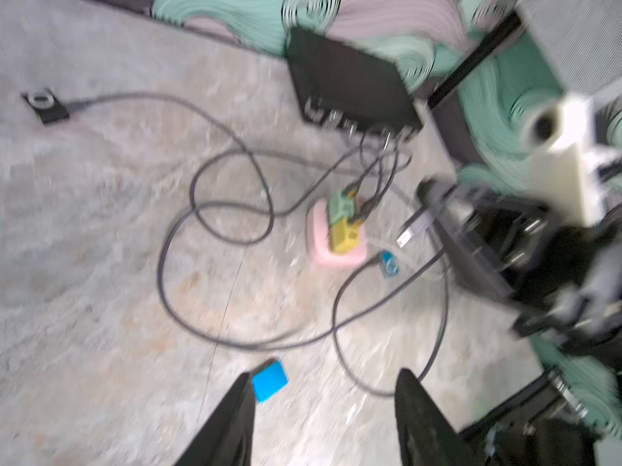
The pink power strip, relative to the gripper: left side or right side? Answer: left
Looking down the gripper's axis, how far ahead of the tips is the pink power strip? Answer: 30.5 centimeters
